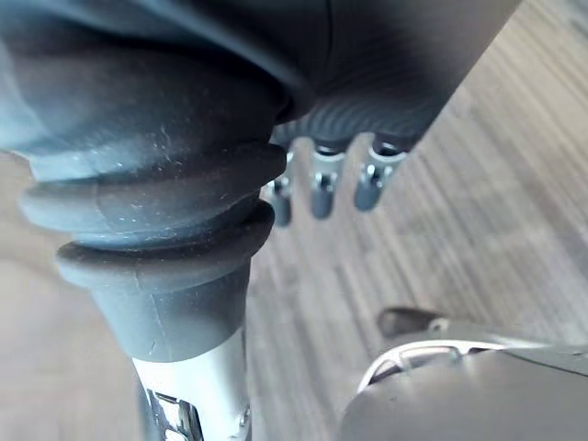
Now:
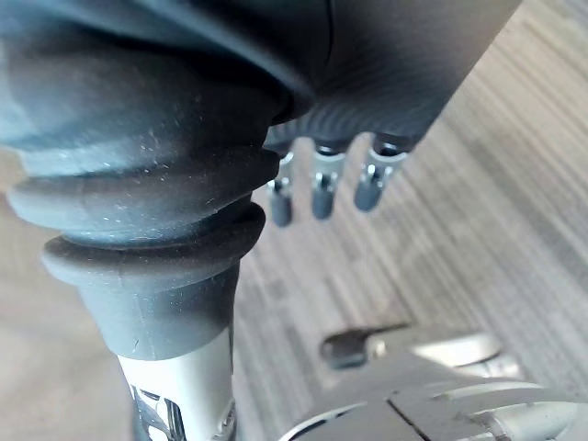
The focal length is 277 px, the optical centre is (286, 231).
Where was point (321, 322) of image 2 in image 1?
[326, 310]
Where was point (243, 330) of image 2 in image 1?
[253, 309]
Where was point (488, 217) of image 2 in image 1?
[510, 220]
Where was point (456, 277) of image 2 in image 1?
[469, 278]
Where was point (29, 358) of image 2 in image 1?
[56, 306]
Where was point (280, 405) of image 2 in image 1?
[280, 384]
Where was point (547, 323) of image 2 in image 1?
[559, 334]
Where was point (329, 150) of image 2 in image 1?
on the gripper
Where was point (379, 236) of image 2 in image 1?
[395, 231]
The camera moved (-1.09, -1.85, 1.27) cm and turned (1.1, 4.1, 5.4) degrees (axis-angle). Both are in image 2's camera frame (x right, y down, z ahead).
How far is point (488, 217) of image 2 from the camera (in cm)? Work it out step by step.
Match in image 1: (510, 220)
Lens distortion: small
With the camera's turn undone = (510, 220) rotated by (-1.1, -4.1, -5.4) degrees = (477, 207)
Shift in x = 477 - 488 = -11 px
Pixels from centre = 477 - 286 = 191 px
Depth = (focal length * move right - pixels from centre * move ahead) / shift = (277 * (-1.09) - 191 * 1.27) / (-11) = (-301.93 - 242.57) / (-11) = -544.5 / (-11) = 49.5 cm
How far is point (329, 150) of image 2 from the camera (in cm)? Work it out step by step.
Match in image 1: it moves with the camera, so can't triangulate
Depth: about 13.7 cm
